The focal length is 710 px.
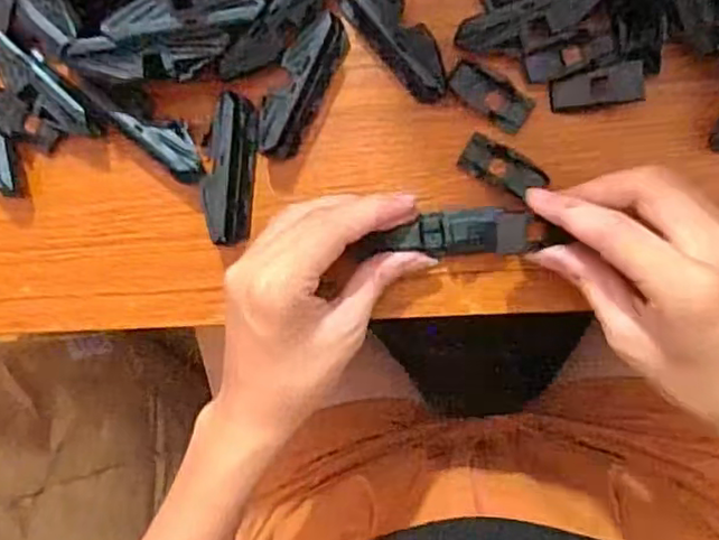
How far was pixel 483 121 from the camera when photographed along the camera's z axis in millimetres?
334

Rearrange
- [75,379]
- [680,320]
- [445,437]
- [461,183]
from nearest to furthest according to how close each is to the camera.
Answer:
1. [680,320]
2. [461,183]
3. [445,437]
4. [75,379]

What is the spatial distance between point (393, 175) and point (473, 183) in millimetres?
38

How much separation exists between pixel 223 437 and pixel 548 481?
237mm

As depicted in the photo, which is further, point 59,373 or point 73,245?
point 59,373

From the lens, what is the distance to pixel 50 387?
2.507 ft

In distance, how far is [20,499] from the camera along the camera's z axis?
733 mm

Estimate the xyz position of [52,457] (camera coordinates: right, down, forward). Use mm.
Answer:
(-331, 202, 761)

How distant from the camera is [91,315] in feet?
1.205

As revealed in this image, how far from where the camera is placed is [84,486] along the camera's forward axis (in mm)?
807

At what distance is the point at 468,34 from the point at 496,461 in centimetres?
28.3

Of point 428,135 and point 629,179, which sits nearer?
point 629,179

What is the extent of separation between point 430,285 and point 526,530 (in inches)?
7.02

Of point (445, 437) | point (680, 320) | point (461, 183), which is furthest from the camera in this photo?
point (445, 437)

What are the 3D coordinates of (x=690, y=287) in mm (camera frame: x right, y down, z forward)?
(120, 6, 256)

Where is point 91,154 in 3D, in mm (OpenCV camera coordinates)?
(-137, -59, 362)

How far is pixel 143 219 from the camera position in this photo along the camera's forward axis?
0.359m

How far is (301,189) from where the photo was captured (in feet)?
1.152

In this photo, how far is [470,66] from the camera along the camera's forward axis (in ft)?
1.089

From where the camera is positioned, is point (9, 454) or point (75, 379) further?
point (75, 379)

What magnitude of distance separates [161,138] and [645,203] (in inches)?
8.60

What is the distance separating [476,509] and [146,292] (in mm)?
237

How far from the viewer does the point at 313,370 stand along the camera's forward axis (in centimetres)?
30.5
